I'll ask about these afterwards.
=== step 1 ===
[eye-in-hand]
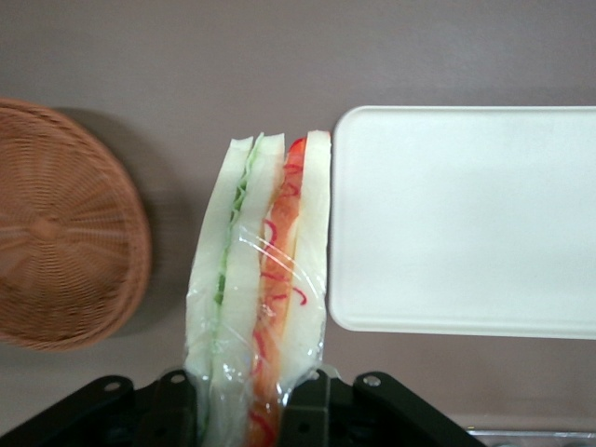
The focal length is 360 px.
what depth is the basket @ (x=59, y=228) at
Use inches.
17.4 inches
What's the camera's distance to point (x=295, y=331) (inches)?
4.5 inches
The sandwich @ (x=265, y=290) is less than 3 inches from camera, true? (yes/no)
no
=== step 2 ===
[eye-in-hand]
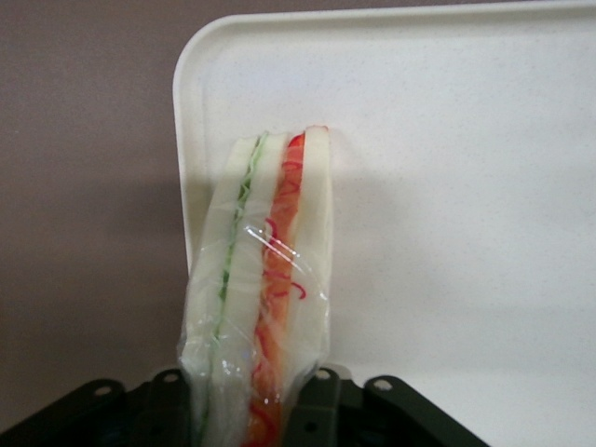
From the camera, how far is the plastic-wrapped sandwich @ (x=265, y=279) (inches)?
5.0 inches
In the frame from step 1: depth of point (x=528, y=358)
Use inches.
17.9 inches
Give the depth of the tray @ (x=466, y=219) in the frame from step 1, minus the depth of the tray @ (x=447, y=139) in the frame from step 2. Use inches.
9.4 inches
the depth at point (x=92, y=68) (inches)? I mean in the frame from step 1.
16.0 inches
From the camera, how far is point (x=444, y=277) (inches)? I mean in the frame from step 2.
7.6 inches
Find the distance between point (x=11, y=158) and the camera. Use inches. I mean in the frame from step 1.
16.7 inches
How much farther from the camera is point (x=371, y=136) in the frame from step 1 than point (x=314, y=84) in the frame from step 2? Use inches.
8.7 inches
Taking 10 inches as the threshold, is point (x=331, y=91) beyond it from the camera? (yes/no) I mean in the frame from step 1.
yes
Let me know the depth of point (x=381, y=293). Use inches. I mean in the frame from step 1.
17.5 inches
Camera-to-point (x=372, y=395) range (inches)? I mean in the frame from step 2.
4.3 inches
